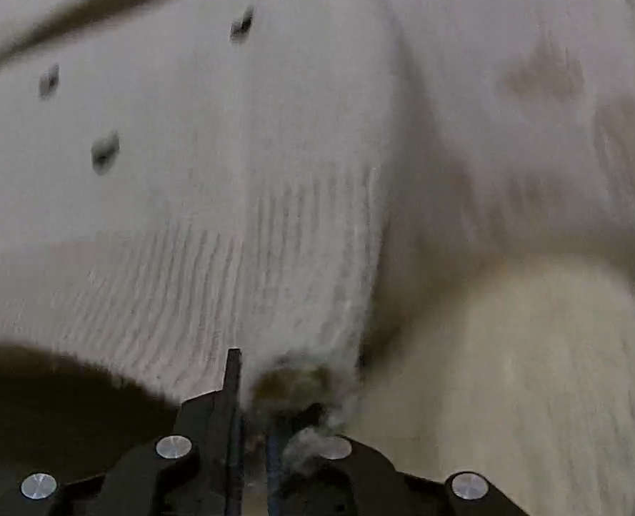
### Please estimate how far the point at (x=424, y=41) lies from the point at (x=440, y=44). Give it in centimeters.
1.0 cm.

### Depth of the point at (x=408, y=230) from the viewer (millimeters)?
198 mm.

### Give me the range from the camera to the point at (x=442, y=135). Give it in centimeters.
21.3 cm.

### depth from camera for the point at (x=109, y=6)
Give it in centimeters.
31.9 cm.

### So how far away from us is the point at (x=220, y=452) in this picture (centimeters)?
8.1 cm.

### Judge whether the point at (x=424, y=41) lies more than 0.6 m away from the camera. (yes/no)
No.

